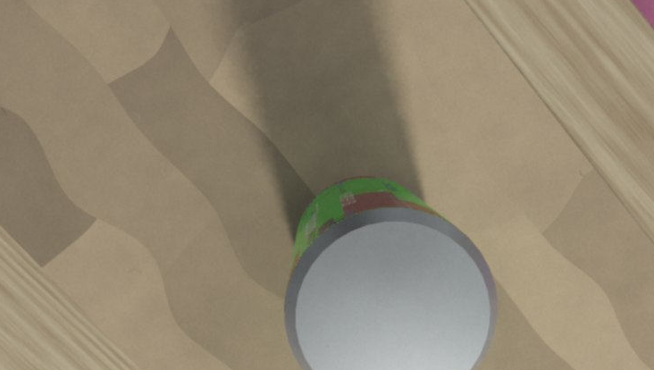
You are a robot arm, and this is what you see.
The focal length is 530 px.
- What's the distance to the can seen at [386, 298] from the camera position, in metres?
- 0.176 m
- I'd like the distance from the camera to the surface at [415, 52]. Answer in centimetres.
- 27.5 cm
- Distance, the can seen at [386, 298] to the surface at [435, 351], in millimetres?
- 26 mm
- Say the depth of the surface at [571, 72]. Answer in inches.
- 11.0 in
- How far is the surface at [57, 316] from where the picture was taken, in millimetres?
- 291 mm
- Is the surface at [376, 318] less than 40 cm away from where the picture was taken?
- yes
